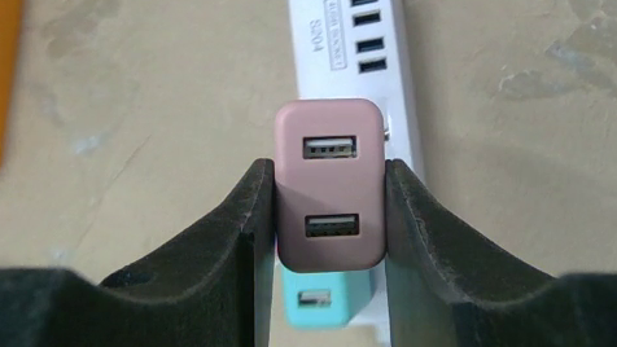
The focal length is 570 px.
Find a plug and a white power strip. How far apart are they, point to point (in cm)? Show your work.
Plug: pixel (329, 131), depth ≈ 13.1 cm
White power strip: pixel (345, 4), depth ≈ 25.7 cm
Gap across the image ≈ 5.4 cm
Depth gap = 25.7 - 13.1 = 12.6 cm
Total distance = √(gap across the image² + depth gap²) = √(5.4² + 12.6²) = 13.7 cm
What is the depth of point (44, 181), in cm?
33.3
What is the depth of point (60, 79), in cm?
33.5
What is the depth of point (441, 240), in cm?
9.1
